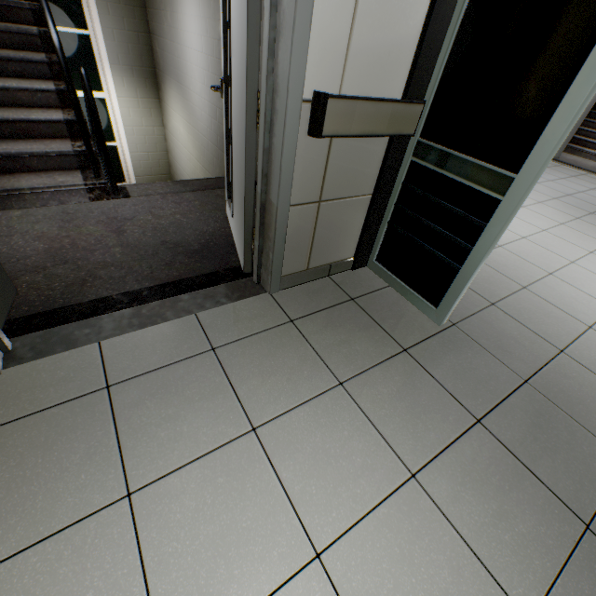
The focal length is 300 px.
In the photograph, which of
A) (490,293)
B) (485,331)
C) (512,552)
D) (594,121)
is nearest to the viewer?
(512,552)

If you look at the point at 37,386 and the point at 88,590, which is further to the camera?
the point at 37,386

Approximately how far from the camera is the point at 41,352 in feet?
4.82

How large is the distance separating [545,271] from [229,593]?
332 cm

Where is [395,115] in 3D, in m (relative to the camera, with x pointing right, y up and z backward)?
(0.53, 0.99, -1.62)

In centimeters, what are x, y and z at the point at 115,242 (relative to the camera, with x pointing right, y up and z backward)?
(-136, 41, -222)

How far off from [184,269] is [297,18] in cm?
152

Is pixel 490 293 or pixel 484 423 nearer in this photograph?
pixel 484 423

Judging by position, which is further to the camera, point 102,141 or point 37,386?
point 102,141

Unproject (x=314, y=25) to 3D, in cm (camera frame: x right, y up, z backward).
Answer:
(6, 109, -119)

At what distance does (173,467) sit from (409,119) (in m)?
2.08

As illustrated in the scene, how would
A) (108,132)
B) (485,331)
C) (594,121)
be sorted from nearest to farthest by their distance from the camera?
1. (485,331)
2. (108,132)
3. (594,121)

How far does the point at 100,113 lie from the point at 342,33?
21.7 ft

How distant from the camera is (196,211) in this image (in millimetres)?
2740

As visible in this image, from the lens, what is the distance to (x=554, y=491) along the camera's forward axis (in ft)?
4.25

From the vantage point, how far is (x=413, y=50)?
4.89ft

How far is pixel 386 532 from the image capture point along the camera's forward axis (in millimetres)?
1104

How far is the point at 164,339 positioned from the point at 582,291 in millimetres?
3338

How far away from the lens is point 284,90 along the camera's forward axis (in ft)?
4.20

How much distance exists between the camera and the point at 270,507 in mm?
1113

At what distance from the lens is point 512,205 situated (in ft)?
4.77

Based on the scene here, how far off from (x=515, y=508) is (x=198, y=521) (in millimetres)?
1255

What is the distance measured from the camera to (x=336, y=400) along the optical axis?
4.86 ft
